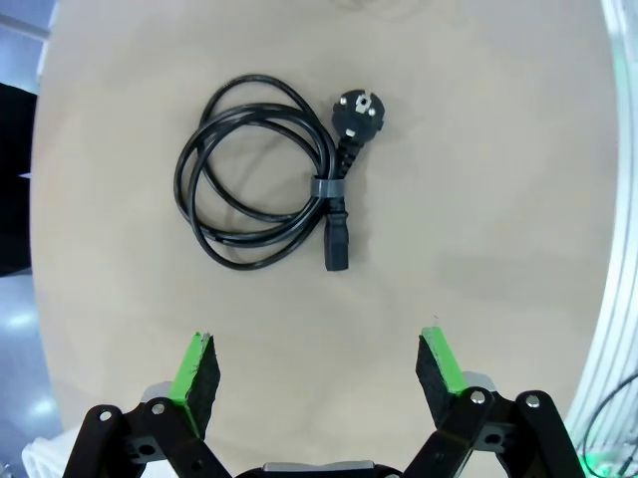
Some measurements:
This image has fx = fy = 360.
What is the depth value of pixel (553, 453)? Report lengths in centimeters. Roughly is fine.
7 centimeters
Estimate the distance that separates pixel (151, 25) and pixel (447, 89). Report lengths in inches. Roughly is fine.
11 inches
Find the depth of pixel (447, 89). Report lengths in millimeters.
246 millimeters
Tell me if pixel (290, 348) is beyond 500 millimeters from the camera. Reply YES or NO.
NO
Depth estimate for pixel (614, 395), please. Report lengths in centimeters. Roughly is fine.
38 centimeters
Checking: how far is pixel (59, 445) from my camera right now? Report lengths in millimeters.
262 millimeters
